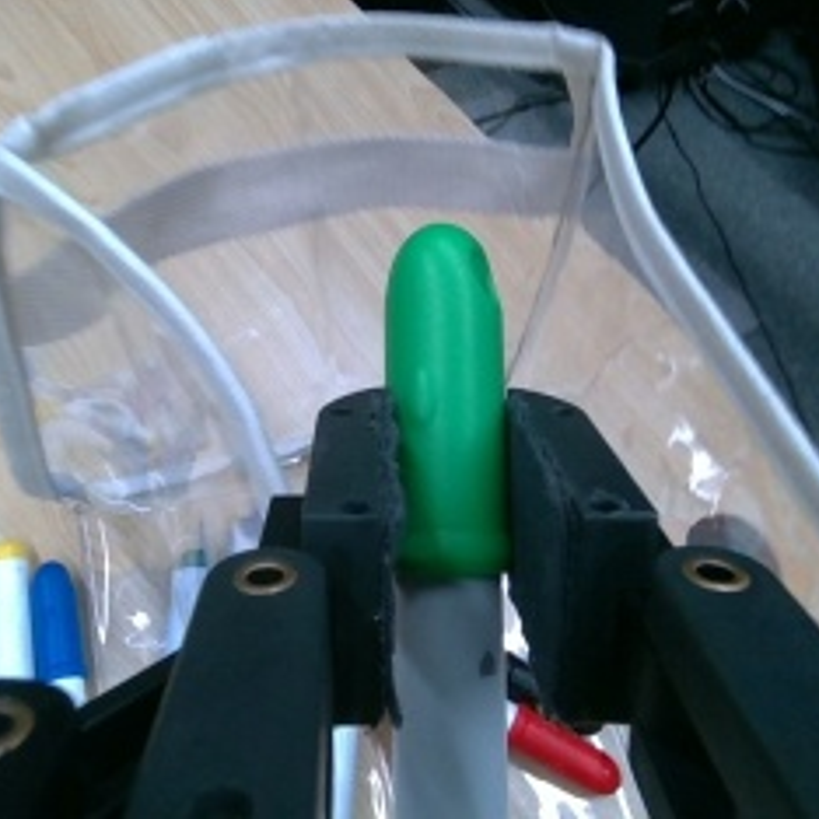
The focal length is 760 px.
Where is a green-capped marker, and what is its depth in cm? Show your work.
Location: (442, 316)
Edge pixels: (397, 402), (502, 399)
Span in pixels = sqrt((502 - 397)^2 + (402 - 399)^2) = 105 px
True span ≈ 1.5 cm
Depth = focal length * true span / span in pixels = 760 * 1.5 / 105 = 10.9 cm
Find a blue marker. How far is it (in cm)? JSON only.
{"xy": [54, 589], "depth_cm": 28.9}
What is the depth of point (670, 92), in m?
1.686
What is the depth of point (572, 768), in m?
0.283
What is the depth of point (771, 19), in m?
1.707
